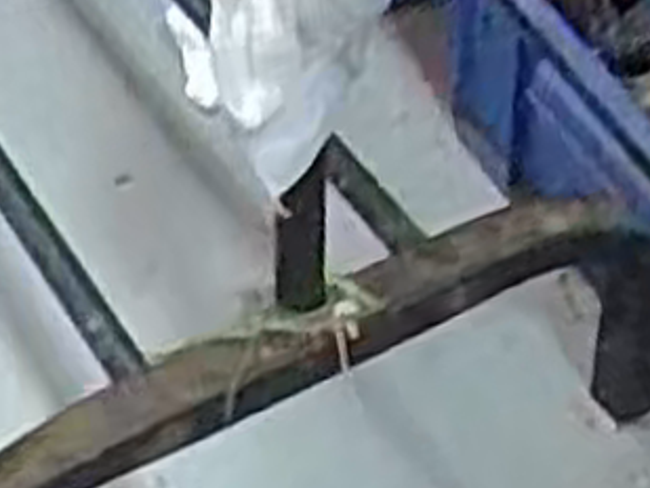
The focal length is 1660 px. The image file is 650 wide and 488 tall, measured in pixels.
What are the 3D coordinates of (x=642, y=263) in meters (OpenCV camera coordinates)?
(0.135, 0.008, 0.723)

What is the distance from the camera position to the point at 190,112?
95.2cm

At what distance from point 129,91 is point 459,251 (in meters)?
0.375

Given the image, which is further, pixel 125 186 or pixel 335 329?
pixel 125 186

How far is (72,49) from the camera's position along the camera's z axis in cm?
102.5

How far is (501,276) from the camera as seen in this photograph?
67.6cm

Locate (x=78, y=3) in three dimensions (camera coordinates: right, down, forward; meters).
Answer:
(-0.157, -0.153, 1.046)

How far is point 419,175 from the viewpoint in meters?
0.996

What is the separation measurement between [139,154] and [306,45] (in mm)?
452

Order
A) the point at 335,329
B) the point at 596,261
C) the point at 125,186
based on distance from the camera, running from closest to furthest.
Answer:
1. the point at 335,329
2. the point at 596,261
3. the point at 125,186

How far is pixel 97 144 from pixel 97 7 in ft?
0.442

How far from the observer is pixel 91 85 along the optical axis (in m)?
0.998

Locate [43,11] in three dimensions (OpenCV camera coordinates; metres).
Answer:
(-0.180, -0.149, 1.049)

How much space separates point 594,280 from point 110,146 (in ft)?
1.069

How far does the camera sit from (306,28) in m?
0.482

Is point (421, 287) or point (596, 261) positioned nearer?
point (421, 287)

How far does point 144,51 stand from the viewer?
997 millimetres

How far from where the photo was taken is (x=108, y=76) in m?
1.012

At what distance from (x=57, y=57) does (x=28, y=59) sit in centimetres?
1.8

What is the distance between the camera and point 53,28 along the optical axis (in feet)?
3.410

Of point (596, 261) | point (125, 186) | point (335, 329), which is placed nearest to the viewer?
point (335, 329)

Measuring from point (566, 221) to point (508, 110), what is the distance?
0.576 ft
